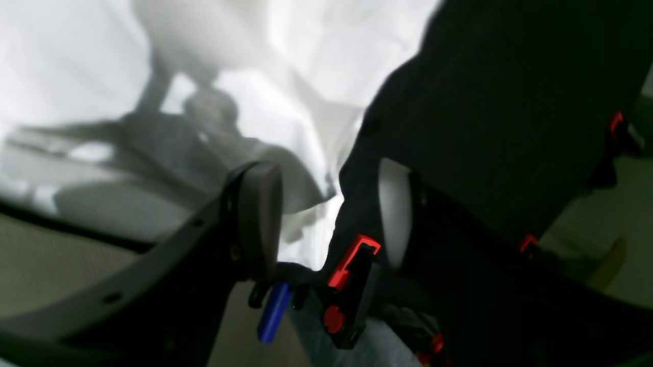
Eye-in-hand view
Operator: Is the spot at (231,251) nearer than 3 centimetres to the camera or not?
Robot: Nope
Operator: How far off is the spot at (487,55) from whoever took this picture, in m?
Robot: 0.238
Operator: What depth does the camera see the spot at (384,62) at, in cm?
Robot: 18.6
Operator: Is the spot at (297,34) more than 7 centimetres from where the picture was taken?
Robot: Yep
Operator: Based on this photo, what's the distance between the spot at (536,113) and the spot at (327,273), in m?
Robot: 0.303
